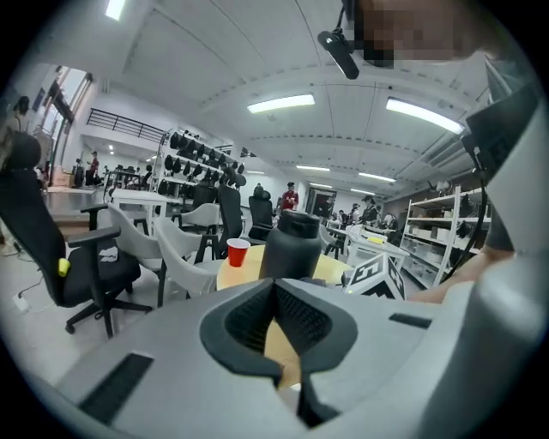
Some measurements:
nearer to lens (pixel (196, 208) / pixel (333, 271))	Pixel (333, 271)
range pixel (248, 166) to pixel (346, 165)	4.0 meters
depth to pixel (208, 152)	2.5 meters
